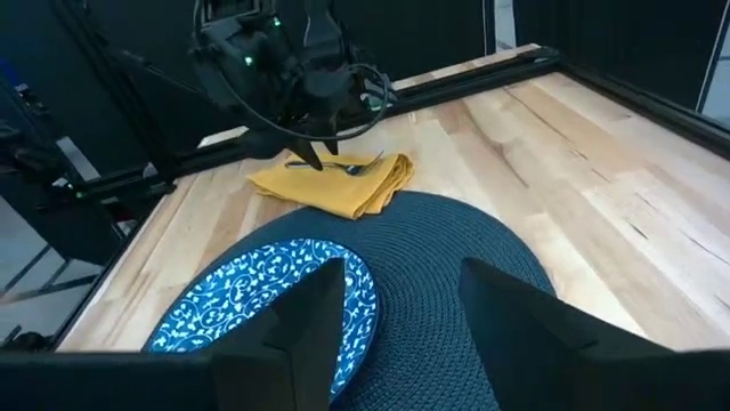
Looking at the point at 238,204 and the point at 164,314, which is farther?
the point at 238,204

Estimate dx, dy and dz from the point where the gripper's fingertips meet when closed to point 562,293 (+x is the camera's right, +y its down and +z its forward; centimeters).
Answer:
(14.6, 5.0, 18.3)

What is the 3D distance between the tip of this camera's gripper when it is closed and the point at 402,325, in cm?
21.5

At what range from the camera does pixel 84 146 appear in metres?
1.624

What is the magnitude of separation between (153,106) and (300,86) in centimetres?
37.3

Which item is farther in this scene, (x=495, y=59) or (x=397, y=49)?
(x=397, y=49)

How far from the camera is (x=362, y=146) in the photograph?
598 mm

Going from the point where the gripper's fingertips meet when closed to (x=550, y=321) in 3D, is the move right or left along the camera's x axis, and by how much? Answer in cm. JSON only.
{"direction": "right", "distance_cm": 2.2}

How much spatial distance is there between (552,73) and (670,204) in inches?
15.06

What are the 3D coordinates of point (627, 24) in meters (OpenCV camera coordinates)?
(0.971, -0.685, 1.350)

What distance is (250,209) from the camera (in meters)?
0.534

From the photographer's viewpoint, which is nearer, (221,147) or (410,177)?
(410,177)

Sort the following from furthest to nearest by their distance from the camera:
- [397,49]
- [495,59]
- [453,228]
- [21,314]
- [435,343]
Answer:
[21,314] > [397,49] > [495,59] > [453,228] > [435,343]

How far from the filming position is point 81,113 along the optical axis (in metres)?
1.540

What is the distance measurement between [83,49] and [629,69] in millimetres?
1743

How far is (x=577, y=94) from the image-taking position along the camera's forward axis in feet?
1.813

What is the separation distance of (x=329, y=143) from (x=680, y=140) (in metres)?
0.429

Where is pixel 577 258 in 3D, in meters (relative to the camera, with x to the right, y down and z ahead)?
(0.182, 0.043, 0.315)

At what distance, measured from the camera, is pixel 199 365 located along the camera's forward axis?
33mm

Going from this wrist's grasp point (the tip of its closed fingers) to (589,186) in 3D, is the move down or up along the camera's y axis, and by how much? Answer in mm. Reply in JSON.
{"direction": "up", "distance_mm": 41}

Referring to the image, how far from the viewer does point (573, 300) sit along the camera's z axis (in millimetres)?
285

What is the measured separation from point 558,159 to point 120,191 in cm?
76.8

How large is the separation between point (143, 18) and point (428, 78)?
98.8 cm

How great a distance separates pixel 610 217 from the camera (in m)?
0.342

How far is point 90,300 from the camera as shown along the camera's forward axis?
456 mm

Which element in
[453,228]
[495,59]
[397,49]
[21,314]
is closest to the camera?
[453,228]

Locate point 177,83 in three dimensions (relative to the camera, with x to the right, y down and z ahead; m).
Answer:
(-0.322, -0.211, 0.618)
